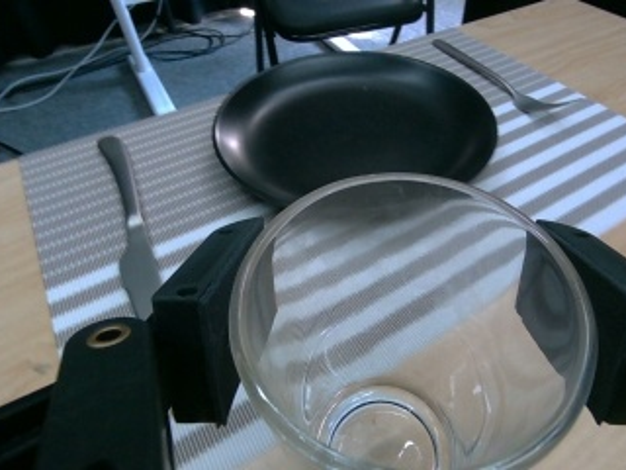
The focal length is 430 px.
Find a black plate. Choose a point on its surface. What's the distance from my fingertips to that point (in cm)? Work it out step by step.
Where the fingertips would meet: at (394, 263), depth: about 11.4 cm
Black plate: at (339, 116), depth: about 35.4 cm
Ahead = object depth - fingertip depth = 35.4 - 11.4 = 24.0 cm
Right of the fingertips: about -2.5 cm
Down from the fingertips: about -10.6 cm
Distance = sqrt(ahead^2 + right^2 + down^2) = sqrt(24.0^2 + (-2.5)^2 + (-10.6)^2) = 26.4 cm
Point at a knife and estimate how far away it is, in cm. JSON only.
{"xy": [137, 261], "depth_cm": 26.1}
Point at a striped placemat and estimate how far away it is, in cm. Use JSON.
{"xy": [581, 167], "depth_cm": 32.4}
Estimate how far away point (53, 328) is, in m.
0.234
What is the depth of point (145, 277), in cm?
25.2
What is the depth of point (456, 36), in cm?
47.8
